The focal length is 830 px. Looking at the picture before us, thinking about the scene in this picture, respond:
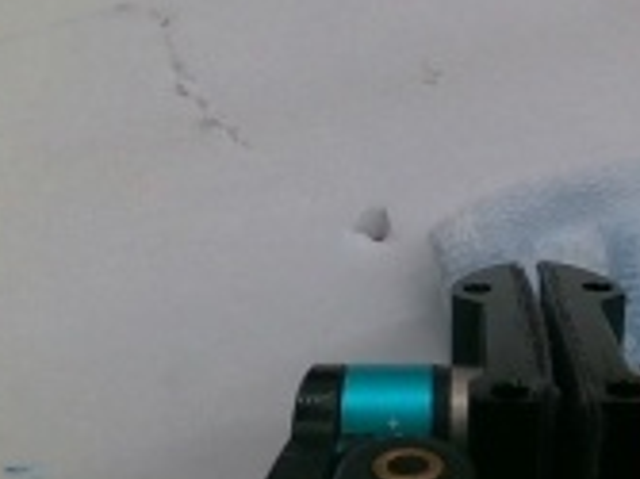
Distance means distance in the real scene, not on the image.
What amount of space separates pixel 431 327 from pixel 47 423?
2.09 inches

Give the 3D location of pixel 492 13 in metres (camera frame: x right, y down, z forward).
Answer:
(0.033, -0.042, 0.157)

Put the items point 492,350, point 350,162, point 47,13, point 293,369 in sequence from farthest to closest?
point 47,13 > point 350,162 > point 293,369 > point 492,350

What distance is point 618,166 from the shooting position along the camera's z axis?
13.2cm

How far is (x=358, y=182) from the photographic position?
0.136m

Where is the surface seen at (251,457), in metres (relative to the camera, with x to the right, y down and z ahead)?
(-0.009, 0.029, 0.110)

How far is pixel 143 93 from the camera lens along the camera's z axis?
153 mm

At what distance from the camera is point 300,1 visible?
0.163 meters

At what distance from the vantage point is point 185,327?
4.86 inches

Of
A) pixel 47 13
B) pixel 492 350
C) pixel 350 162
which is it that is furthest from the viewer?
pixel 47 13

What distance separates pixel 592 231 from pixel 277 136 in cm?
5.4

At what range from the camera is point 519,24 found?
6.06 inches

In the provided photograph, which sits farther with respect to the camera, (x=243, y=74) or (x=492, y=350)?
(x=243, y=74)

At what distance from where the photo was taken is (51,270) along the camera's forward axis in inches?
5.21

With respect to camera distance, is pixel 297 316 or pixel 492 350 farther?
pixel 297 316

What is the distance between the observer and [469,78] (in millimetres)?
147

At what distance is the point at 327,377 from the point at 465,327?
0.061 ft

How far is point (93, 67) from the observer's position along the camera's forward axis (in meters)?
0.158

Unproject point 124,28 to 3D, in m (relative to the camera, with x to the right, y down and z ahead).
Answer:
(-0.035, -0.038, 0.163)

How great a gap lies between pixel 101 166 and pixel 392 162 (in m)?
0.047

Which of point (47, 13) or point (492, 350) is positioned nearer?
point (492, 350)

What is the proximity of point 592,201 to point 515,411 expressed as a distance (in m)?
0.064
